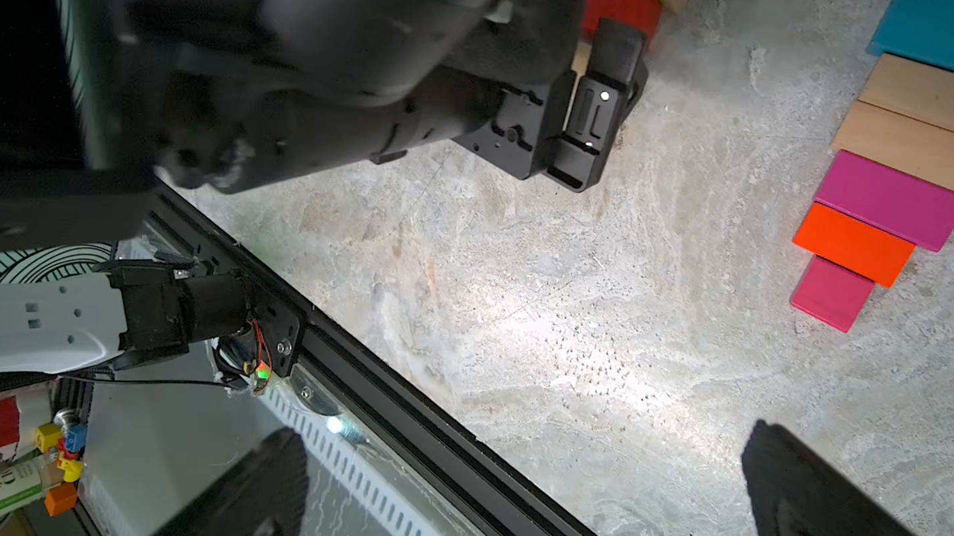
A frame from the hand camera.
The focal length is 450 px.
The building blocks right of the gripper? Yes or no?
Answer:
yes
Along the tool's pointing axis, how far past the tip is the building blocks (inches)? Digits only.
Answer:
6.5
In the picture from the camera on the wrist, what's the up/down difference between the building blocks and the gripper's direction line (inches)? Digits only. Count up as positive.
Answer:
1.4
